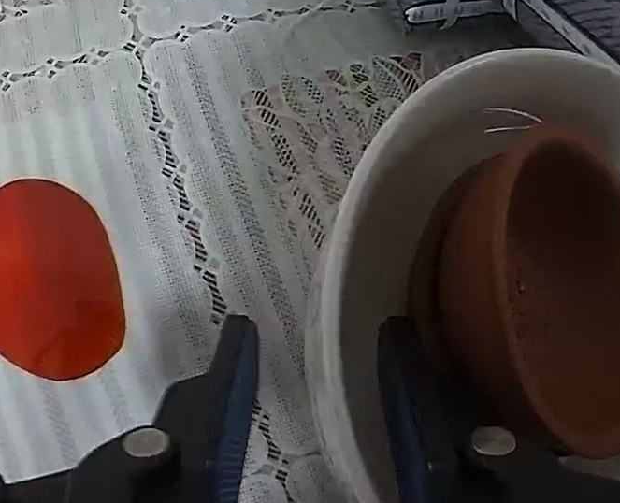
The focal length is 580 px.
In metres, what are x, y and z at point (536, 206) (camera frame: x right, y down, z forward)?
(0.052, -0.010, 0.125)

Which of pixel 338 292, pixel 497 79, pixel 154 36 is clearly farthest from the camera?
pixel 154 36

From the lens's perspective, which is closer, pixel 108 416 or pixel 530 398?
pixel 530 398

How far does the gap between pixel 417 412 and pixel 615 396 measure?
6.3 cm

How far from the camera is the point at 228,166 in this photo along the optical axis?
15.4 centimetres

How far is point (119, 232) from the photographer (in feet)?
0.469

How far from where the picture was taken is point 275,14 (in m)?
0.170

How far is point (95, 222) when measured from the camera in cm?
14.2

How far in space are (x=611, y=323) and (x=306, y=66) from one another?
112mm

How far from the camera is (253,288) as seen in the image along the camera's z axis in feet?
0.482

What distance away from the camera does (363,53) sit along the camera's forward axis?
171 millimetres

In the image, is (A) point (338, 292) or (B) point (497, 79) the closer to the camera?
(A) point (338, 292)

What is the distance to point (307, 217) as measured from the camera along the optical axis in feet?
0.509

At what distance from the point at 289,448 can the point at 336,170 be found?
0.076 meters

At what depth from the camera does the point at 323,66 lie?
0.550ft

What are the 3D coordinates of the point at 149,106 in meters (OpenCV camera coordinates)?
(-0.045, -0.040, 0.153)

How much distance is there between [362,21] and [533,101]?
0.076 meters

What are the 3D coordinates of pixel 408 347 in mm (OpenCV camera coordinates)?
(17, 17, 102)

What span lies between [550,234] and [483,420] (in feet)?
0.195

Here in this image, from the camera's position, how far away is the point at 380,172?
98 mm

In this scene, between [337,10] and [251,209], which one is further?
[337,10]

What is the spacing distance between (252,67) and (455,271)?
0.097m

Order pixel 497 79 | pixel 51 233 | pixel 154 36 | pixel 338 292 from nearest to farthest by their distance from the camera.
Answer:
pixel 338 292 < pixel 497 79 < pixel 51 233 < pixel 154 36
